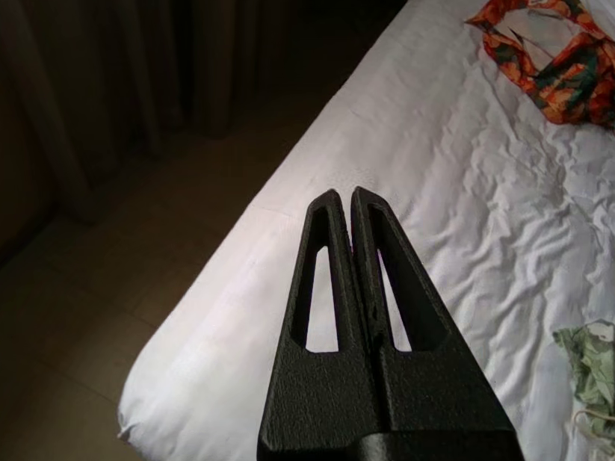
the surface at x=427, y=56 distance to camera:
42 inches
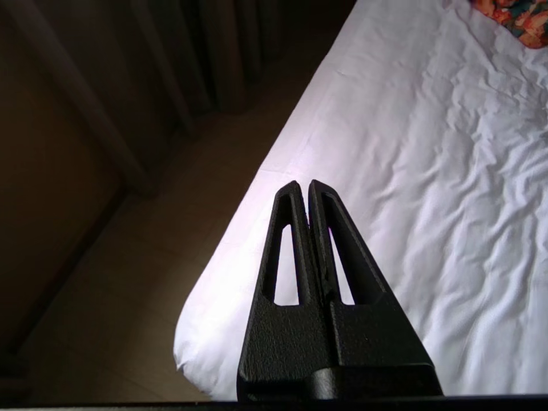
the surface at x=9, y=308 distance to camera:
41 inches
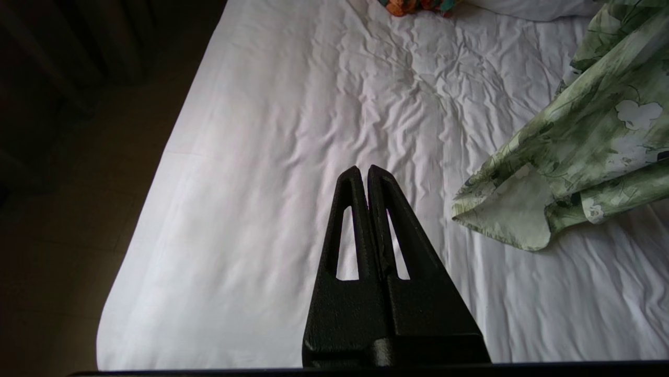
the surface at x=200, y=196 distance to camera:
23 inches
